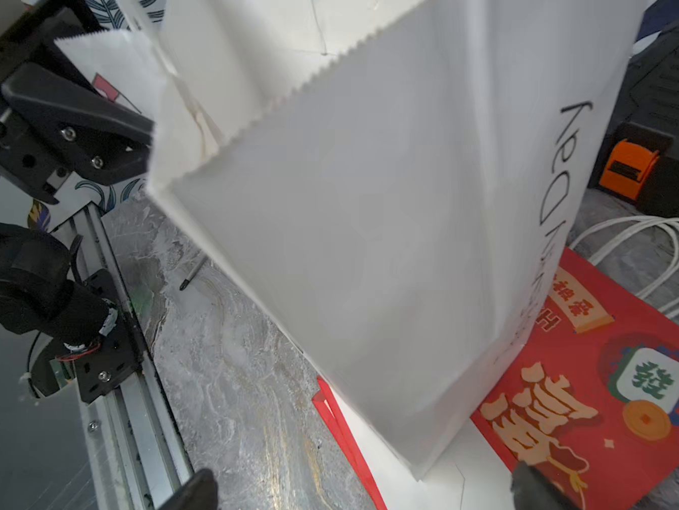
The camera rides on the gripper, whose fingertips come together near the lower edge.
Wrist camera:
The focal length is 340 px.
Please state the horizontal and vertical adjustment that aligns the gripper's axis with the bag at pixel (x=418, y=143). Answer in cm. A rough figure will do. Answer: right by 1, up by 8
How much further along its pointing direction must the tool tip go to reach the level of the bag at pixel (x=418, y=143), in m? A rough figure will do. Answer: 0.02
